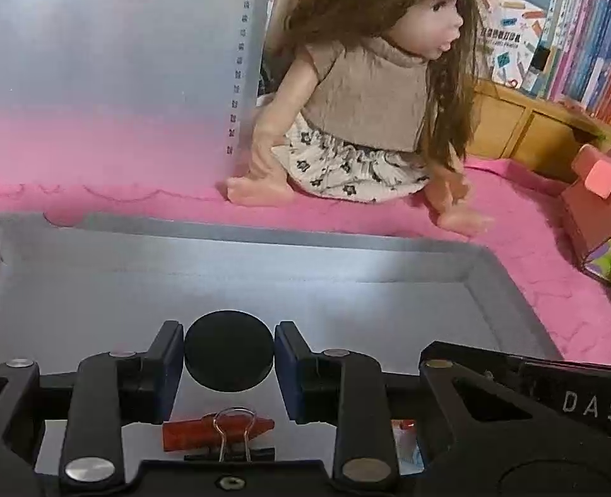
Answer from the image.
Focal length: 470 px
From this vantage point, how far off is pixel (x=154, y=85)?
11.1 in
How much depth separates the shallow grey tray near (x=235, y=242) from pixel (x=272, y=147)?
3.2 in
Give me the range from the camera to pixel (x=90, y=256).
8.5 in
